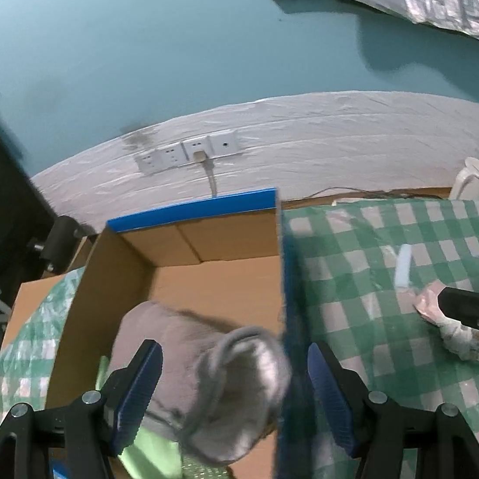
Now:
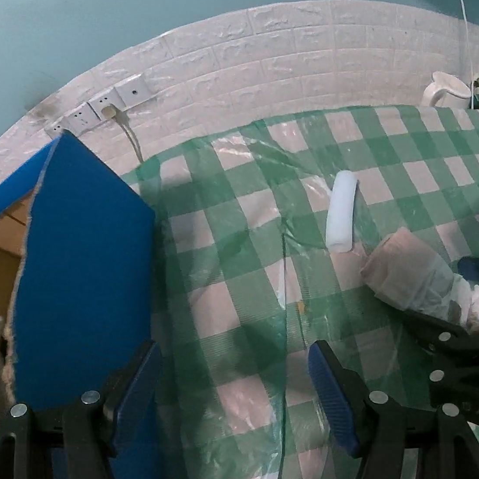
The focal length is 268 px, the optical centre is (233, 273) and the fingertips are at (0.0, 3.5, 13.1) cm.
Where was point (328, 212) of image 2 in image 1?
[395, 268]
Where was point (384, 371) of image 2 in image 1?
[425, 361]
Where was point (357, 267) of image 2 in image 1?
[410, 301]
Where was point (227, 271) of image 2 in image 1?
[341, 296]
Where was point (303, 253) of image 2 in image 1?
[381, 290]
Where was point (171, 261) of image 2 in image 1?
[308, 285]
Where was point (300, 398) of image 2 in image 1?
[380, 372]
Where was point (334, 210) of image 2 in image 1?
[399, 267]
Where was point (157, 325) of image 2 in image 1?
[298, 323]
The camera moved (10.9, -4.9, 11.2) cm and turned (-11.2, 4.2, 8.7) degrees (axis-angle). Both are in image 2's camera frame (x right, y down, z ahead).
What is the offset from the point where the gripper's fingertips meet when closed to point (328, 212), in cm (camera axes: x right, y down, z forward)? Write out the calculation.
In image 1: (395, 268)
Lens distortion: too large to triangulate
Estimated depth ≈ 19.9 cm
Right of the camera ≈ 7.5 cm
Down from the camera ≈ -4.8 cm
Offset = (right, down, depth) - fingertips = (7.5, -4.8, 19.9) - (0.0, 3.5, 13.1) = (7.5, -8.3, 6.8) cm
Between the fingers? no
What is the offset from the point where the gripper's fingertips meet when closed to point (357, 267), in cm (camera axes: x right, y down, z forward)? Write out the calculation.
In image 1: (410, 301)
Lens distortion: noticeable, but triangulation still works here
Corrected for the turn = (410, 301) rotated by (11.2, -4.2, -8.7) degrees = (383, 224)
Parallax in y = 224 - 267 = -43 px
Pixels from centre = 224 - 273 = -49 px
Depth = (focal length · move down - pixels from centre · move ahead) / parallax = (268 · (-4.9) - (-49) · 11.2) / (-43) = (-1313.2 - (-548.8)) / (-43) = -764.4 / (-43) = 17.8 cm
Right of the camera ≈ 9.0 cm
Down from the camera ≈ -0.4 cm
Offset = (right, down, depth) - fingertips = (9.0, -0.4, 17.8) - (0.0, 3.5, 13.1) = (9.0, -3.9, 4.7) cm
Between the fingers? no
